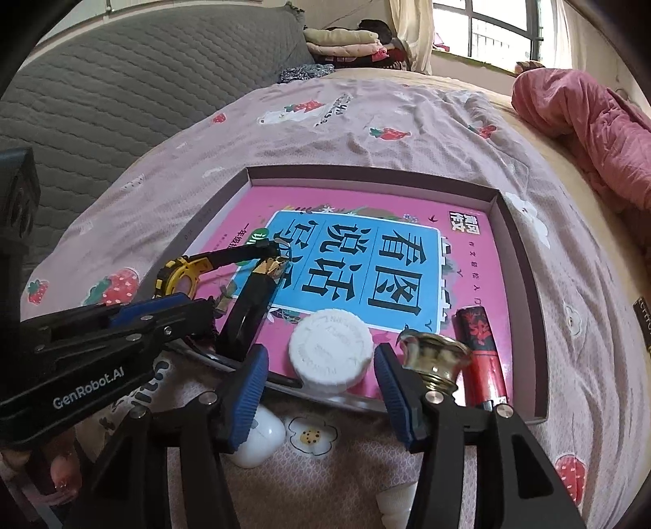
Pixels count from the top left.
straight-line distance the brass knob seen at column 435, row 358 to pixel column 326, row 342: 6.2 centimetres
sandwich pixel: sandwich not visible
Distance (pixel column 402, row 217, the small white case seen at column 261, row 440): 22.2 centimetres
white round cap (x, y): column 332, row 352
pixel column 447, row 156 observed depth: 31.8 centimetres
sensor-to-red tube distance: 12.6 centimetres
